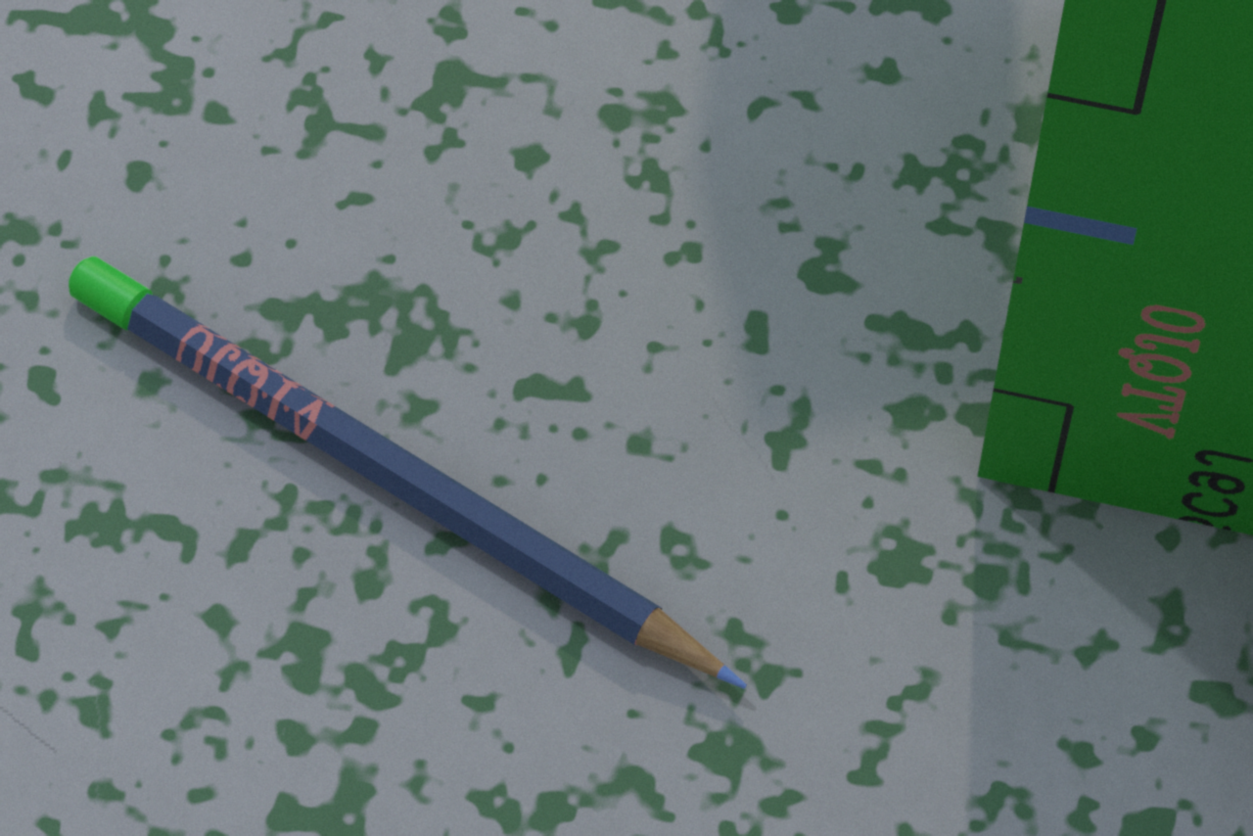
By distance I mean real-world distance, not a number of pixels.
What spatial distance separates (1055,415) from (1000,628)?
36mm

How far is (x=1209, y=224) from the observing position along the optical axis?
459mm

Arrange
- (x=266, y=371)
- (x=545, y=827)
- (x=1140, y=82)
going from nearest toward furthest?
1. (x=1140, y=82)
2. (x=545, y=827)
3. (x=266, y=371)

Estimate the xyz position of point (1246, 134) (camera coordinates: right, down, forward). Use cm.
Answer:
(8.3, -3.8, 43.9)

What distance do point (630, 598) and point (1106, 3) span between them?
0.137 metres

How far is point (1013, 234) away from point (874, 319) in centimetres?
3.0

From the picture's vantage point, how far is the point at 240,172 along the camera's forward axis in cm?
56.5

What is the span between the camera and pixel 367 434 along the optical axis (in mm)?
530

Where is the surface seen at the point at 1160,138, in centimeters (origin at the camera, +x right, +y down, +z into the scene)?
(7.2, -3.8, 44.5)

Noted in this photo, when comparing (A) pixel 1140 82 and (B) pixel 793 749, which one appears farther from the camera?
(B) pixel 793 749

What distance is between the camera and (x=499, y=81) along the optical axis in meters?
0.575

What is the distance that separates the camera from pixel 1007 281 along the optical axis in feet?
1.816

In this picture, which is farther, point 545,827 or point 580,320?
point 580,320

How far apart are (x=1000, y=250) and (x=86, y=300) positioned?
0.505 ft

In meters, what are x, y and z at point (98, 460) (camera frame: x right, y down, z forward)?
(-0.086, 0.007, 0.536)

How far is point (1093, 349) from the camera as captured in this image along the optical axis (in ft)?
1.618

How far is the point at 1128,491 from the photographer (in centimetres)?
52.6

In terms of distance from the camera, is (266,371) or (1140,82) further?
(266,371)

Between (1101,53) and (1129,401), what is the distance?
0.085 metres

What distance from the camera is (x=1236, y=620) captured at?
0.521 m

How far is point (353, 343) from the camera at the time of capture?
1.797ft

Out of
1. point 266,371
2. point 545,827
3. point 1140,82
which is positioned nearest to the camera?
point 1140,82

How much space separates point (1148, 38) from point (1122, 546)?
0.123m
